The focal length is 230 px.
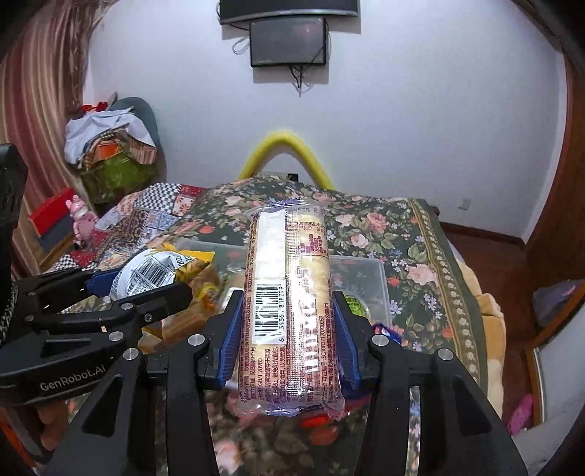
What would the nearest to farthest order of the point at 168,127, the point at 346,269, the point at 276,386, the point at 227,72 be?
the point at 276,386, the point at 346,269, the point at 227,72, the point at 168,127

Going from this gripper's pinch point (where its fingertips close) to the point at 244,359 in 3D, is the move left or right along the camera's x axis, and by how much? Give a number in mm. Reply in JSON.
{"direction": "left", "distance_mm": 19}

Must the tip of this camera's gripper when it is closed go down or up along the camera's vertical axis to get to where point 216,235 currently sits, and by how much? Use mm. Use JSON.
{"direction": "up", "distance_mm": 50}

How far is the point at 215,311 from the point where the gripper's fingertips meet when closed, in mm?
125

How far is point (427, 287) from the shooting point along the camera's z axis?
0.29 meters

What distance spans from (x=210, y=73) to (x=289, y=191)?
106.3cm

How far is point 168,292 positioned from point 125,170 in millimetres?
1514

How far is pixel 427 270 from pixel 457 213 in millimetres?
1399

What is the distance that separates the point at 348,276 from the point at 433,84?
4.249ft

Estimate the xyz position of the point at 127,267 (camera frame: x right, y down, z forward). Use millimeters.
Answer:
(-110, 17, 128)

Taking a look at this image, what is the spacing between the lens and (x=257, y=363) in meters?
0.08

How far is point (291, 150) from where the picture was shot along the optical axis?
50.06 inches

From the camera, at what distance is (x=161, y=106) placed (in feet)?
3.85

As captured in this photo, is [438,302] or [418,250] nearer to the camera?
[438,302]

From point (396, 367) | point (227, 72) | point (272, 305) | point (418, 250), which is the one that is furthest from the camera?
point (227, 72)

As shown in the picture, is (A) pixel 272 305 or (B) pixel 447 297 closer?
(A) pixel 272 305

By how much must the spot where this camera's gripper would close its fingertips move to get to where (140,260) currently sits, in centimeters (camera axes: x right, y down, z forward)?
(-10.0, -2.4, 0.1)

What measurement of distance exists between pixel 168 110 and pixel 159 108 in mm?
83

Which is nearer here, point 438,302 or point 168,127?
point 438,302

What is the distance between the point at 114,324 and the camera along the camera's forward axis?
0.08 m

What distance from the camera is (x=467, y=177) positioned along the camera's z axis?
109.0 cm

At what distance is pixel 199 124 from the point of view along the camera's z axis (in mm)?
1244

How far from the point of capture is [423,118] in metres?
0.96

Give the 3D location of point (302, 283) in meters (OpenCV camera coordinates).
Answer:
(0.008, 0.019, 0.105)

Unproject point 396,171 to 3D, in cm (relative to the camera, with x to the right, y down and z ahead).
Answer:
(67.3, -43.5, 121.7)

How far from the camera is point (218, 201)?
52.1 cm

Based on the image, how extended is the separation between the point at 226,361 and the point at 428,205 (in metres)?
0.57
